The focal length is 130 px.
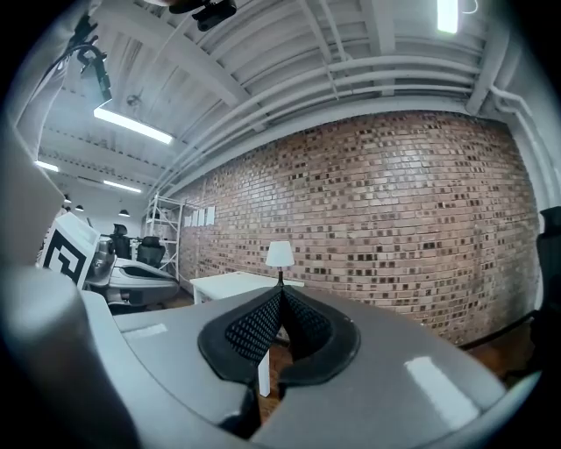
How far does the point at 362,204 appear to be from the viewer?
97.6cm

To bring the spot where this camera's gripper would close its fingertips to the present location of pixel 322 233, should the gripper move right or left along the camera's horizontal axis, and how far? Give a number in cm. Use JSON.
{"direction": "right", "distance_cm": 34.6}

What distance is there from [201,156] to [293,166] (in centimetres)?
174.6

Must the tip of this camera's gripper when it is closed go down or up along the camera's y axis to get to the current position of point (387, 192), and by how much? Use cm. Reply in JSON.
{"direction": "up", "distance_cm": 28.5}

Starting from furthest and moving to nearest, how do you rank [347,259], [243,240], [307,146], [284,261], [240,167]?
[240,167] > [243,240] > [307,146] > [347,259] > [284,261]

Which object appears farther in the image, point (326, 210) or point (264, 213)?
point (264, 213)

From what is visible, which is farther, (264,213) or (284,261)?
(264,213)

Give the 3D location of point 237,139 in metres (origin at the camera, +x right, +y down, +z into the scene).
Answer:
(-0.721, -1.312, 1.867)

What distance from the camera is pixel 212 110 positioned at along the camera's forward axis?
1484 millimetres

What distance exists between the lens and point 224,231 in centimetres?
170.1

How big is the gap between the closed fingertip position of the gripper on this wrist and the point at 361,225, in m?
1.07

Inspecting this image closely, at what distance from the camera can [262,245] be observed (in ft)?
4.52

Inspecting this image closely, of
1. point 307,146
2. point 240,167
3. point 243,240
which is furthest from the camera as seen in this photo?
point 240,167

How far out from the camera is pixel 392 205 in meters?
0.86

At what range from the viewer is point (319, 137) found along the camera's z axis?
4.064ft

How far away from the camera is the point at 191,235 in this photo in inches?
85.15

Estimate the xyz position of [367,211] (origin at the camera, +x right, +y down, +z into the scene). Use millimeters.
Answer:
(681, -76, 950)

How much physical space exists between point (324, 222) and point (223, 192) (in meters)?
1.50

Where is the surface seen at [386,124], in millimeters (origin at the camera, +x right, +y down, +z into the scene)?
(1012, -952, 913)

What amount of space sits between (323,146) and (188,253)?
2748mm

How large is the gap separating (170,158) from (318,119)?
3085 millimetres

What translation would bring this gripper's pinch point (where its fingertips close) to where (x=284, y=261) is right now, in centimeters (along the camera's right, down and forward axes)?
(1.9, 22.9, 78.4)

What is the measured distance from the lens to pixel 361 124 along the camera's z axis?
1.04 m

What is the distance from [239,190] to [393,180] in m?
1.68

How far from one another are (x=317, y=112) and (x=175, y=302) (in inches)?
136.38

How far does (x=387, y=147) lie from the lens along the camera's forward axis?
903 millimetres

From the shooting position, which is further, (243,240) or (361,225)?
(243,240)
